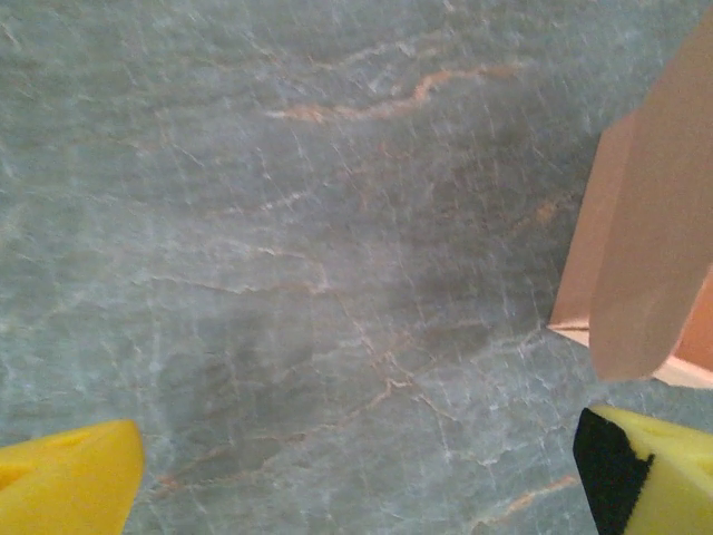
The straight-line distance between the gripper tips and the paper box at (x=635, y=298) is 0.151 meters.
